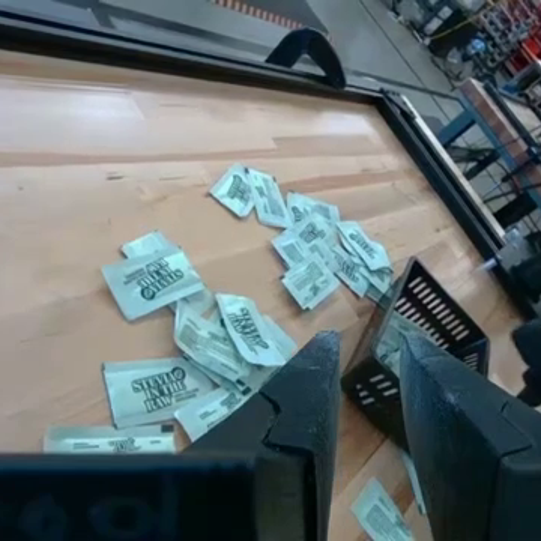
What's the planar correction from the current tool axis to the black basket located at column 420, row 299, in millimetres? right: 72 mm / down: 122 mm
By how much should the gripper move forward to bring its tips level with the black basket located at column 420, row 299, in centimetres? 32.3 cm
